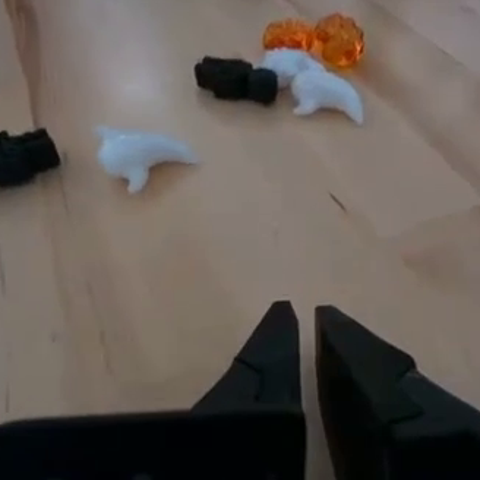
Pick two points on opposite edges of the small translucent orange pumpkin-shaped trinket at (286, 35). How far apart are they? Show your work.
True size ≈ 2.3 cm
Opposite edges: (264, 35), (313, 35)
Size in the image = 313 − 264 = 49 px
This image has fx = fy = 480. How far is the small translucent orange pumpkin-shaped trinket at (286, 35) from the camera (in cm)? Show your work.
Depth = focal length × true size / size in the image = 480 × 2.3 / 49 = 22.5 cm
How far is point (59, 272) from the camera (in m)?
0.132
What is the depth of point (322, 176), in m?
0.163
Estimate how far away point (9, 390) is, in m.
0.110
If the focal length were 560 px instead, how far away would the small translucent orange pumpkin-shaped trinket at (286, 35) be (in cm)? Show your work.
Depth = focal length × true size / size in the image = 560 × 2.3 / 49 = 26.3 cm
